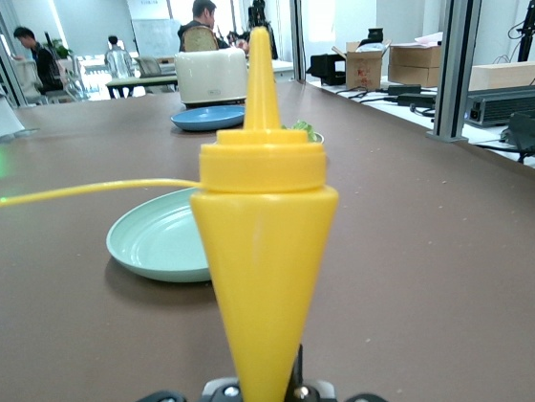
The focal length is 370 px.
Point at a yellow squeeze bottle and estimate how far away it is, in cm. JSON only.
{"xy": [265, 206], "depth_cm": 9.2}
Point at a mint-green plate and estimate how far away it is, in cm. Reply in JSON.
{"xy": [154, 239], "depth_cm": 38.6}
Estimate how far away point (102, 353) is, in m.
0.255
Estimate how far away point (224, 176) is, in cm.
9.4
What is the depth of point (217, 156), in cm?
9.4
